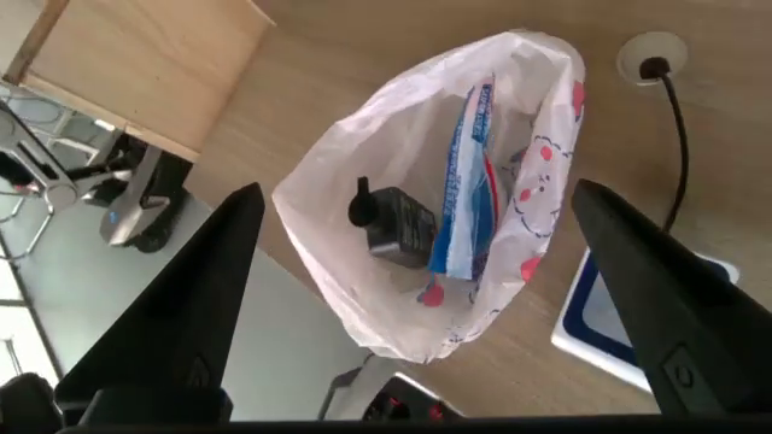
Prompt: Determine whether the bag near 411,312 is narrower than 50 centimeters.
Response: yes

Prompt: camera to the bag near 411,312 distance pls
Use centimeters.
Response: approx. 39.5 centimeters

